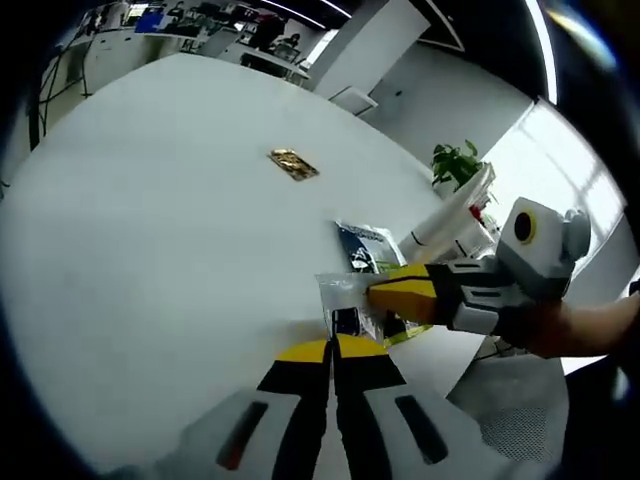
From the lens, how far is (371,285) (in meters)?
0.15

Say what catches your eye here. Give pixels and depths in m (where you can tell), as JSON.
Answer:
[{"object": "small clear sachet", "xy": [343, 297]}, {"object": "white table", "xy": [170, 220], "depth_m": 0.137}, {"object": "potted plant", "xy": [458, 162], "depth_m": 0.831}, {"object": "white tube", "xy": [452, 216], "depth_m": 0.253}, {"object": "gold foil sachet", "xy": [293, 165], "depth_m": 0.294}]

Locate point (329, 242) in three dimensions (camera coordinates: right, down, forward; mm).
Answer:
(5, 3, 230)

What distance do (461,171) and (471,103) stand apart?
2.27 meters

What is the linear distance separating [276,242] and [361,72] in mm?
3068

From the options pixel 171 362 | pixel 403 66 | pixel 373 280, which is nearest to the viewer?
pixel 171 362

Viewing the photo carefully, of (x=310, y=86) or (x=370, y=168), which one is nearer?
(x=370, y=168)

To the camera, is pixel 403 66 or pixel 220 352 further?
pixel 403 66

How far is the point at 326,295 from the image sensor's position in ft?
0.45

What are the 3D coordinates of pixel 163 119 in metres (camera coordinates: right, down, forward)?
(-0.228, -0.169, 0.196)

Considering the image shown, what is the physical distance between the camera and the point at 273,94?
0.52 m

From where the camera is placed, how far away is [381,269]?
24.3 centimetres

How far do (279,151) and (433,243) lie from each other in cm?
27.3

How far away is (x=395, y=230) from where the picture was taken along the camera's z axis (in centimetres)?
35.1

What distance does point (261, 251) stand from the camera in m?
0.17

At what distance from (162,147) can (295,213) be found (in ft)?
0.59

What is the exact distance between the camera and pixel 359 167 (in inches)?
17.87

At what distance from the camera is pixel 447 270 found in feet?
0.51
